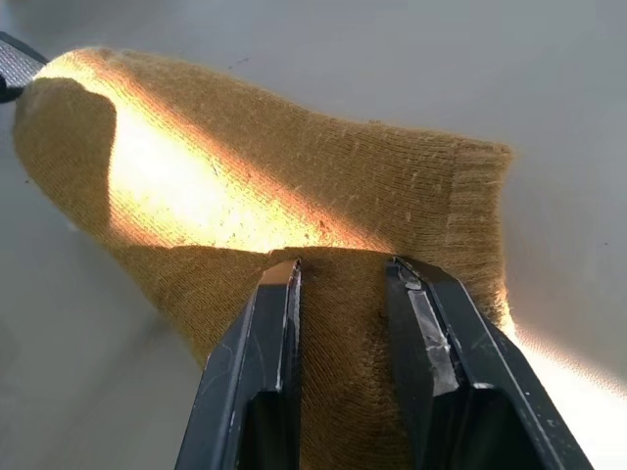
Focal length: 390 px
(1) Could you estimate how far the spot at (621,371) is from the camera? Use a full sentence.
Solution: Along the camera's viewing axis, the spot at (621,371) is 3.4 inches out.
(2) What is the direct line distance between the spot at (135,83) and the spot at (113,260)? Reply in plain English.
Solution: Straight-line distance, the spot at (135,83) to the spot at (113,260): 2.4 inches.
(3) Depth estimate for the spot at (98,245), please. Use a full sentence.
Solution: From where the picture was taken, the spot at (98,245) is about 5.4 inches away.
(4) What's the depth to the spot at (113,260)? Use a full sentence.
Solution: Looking through the camera, the spot at (113,260) is about 5.1 inches away.
(5) Let me know the depth of the spot at (330,276). Use a full sentence.
Solution: From the viewpoint of this photo, the spot at (330,276) is 3.9 inches away.
(6) Which is nearer to us in this shot, the spot at (559,279) or the spot at (135,83)? Use a full sentence.
Solution: The spot at (559,279) and the spot at (135,83) differ in depth, and the closer of them is the spot at (559,279).
